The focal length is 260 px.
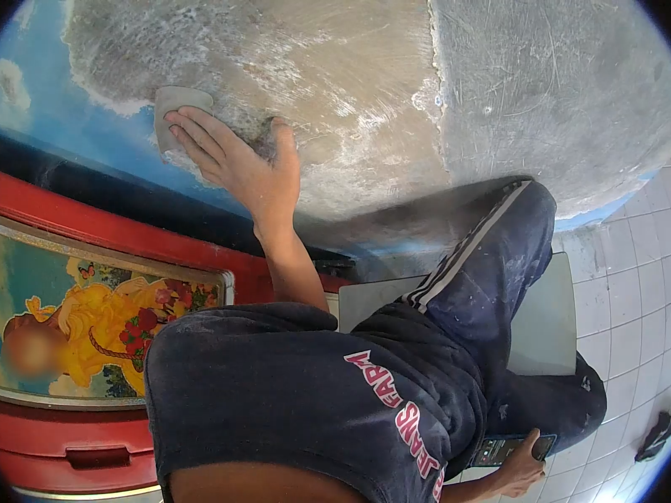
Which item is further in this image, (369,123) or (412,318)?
(412,318)

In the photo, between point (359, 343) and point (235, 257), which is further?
point (235, 257)

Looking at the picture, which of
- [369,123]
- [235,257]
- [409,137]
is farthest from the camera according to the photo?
[235,257]

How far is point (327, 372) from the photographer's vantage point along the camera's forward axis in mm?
212

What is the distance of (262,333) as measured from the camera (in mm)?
214

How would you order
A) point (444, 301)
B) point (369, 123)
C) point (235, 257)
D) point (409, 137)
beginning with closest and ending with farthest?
1. point (369, 123)
2. point (409, 137)
3. point (444, 301)
4. point (235, 257)

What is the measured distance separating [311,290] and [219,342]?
0.595 ft

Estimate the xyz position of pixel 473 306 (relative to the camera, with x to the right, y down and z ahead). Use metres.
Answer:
(0.223, 0.088, 0.367)

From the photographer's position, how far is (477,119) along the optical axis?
24.7 cm

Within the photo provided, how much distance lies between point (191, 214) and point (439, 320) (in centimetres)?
51.4

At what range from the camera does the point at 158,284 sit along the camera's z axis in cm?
31.9

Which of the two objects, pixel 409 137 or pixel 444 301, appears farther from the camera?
pixel 444 301

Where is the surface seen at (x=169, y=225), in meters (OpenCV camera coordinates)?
(-0.357, -0.057, 0.470)

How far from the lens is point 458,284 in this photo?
0.377 m

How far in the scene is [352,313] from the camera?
649 mm

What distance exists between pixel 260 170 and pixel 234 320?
14.9 cm

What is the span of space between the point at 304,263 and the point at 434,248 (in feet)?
2.211

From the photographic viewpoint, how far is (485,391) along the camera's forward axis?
327mm

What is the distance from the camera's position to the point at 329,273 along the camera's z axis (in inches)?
32.48

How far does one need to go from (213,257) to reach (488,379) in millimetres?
519

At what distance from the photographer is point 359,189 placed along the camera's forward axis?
44.1cm

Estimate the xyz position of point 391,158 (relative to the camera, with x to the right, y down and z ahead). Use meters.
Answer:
(0.079, -0.131, 0.345)

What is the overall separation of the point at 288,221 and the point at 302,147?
0.106 metres
